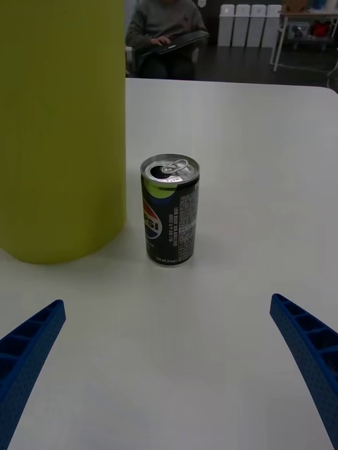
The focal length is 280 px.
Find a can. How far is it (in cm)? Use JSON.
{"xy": [170, 209], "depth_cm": 23.9}
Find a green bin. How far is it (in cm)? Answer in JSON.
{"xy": [63, 126], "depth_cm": 20.6}
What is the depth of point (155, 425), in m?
0.18
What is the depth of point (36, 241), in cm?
27.1
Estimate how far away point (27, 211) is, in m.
0.24
